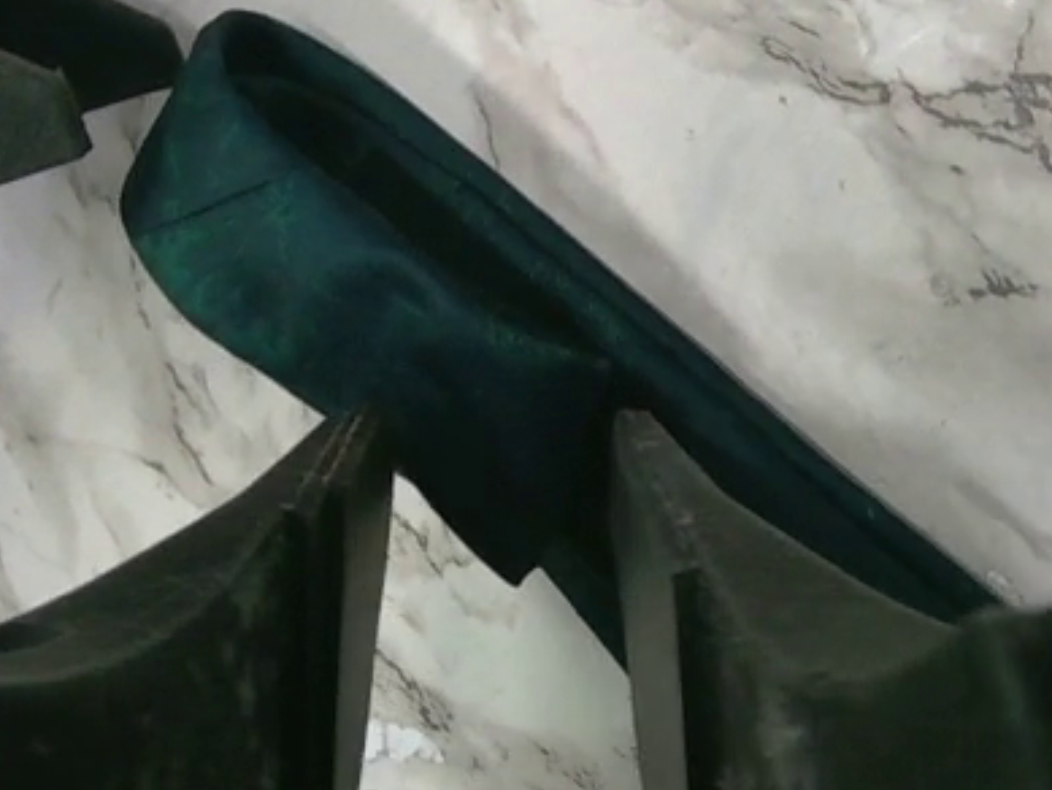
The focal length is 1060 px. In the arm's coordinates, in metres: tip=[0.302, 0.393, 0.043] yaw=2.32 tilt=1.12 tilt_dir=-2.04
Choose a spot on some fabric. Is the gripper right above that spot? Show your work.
Fabric: pixel (306, 212)
Where the gripper would land: (494, 438)
Gap right in the picture ≈ -0.020 m
Gap up in the picture ≈ 0.033 m
Picture right, in the arm's axes = (cos(yaw), sin(yaw)) = (cos(2.32), sin(2.32)) = (-0.681, 0.732)
Picture up, in the arm's axes = (-sin(yaw), cos(yaw)) = (-0.732, -0.681)
Move = gap right × picture right + gap up × picture up = -0.020 × (-0.681, 0.732) + 0.033 × (-0.732, -0.681) = (-0.011, -0.037) m
New position = tip + move = (0.302, 0.393) + (-0.011, -0.037) = (0.291, 0.356) m
Distance to move = √((-0.011)² + (-0.037)²) = 0.039 m
Lined up (within 0.02 m)? 0.039 ≥ 0.02, so no
